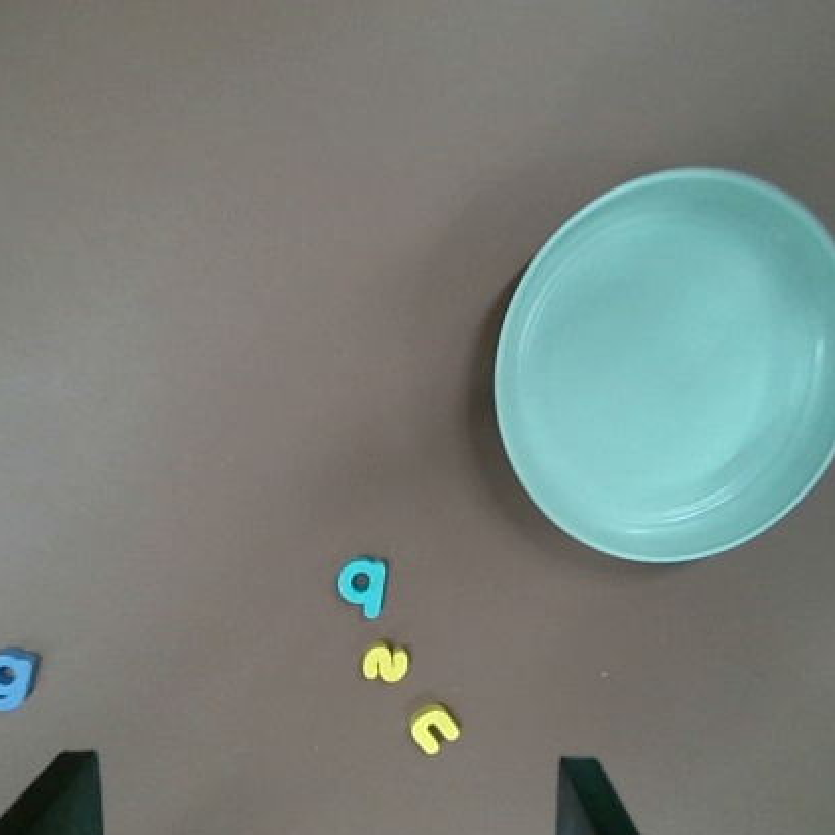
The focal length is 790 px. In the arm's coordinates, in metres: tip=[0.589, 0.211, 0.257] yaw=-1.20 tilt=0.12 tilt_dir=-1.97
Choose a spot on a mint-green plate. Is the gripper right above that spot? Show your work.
Mint-green plate: at (679, 359)
Spot straight below the gripper: (318, 504)
Gap right in the picture ≈ 0.194 m
Gap up in the picture ≈ 0.074 m
Picture right, in the arm's axes = (cos(yaw), sin(yaw)) = (cos(-1.20), sin(-1.20)) = (0.362, -0.932)
Picture up, in the arm's axes = (-sin(yaw), cos(yaw)) = (0.932, 0.362)
Move = gap right × picture right + gap up × picture up = 0.194 × (0.362, -0.932) + 0.074 × (0.932, 0.362) = (0.139, -0.154) m
Goal = tip + move = (0.589, 0.211) + (0.139, -0.154) = (0.728, 0.057) m
Distance to move = √(0.139² + (-0.154)²) = 0.207 m
Lined up (within 0.02 m)? 0.207 ≥ 0.02, so no
